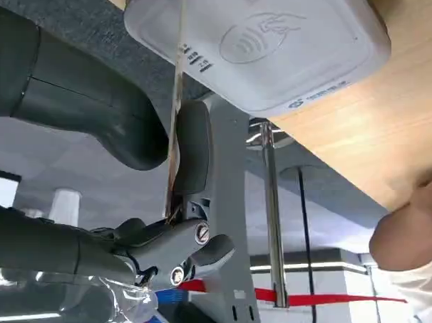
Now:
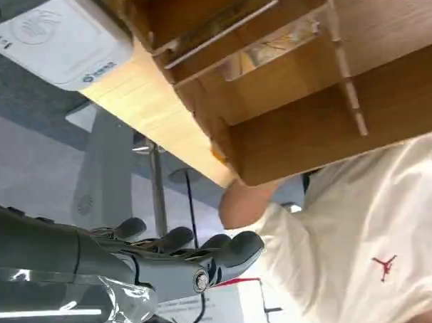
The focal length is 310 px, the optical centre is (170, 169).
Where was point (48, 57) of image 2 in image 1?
[255, 79]
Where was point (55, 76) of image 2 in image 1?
[253, 102]
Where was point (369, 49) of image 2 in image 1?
out of view
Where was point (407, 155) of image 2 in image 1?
out of view
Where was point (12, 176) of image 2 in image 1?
[125, 167]
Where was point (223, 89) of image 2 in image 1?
out of view
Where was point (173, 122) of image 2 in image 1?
[372, 146]
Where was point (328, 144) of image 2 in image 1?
out of view
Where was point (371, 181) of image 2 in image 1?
out of view
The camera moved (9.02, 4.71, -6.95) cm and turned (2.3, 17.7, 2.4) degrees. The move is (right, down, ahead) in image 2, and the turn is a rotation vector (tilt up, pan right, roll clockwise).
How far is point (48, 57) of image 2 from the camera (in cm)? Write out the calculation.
Same point in image 1: (255, 79)
Lens distortion: small
With the camera's turn undone = (255, 79) rotated by (-2.3, -17.7, -2.4) degrees = (153, 94)
Disparity in x = 153 - 48 = 105 px
Pixels from centre = 153 - 170 = -17 px
Depth = (focal length * move right - pixels from centre * move ahead) / disparity = (310 * 9.02 - (-17) * (-6.95)) / 105 = (2796.2 - 118.15) / 105 = 2678.05 / 105 = 25.5 cm
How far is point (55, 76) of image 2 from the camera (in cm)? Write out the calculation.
Same point in image 1: (253, 102)
Lens distortion: small
With the camera's turn undone = (253, 102) rotated by (-2.3, -17.7, -2.4) degrees = (153, 116)
Disparity in x = 153 - 55 = 98 px
Pixels from centre = 153 - 170 = -17 px
Depth = (focal length * move right - pixels from centre * move ahead) / disparity = (310 * 9.02 - (-17) * (-6.95)) / 98 = (2796.2 - 118.15) / 98 = 2678.05 / 98 = 27.3 cm
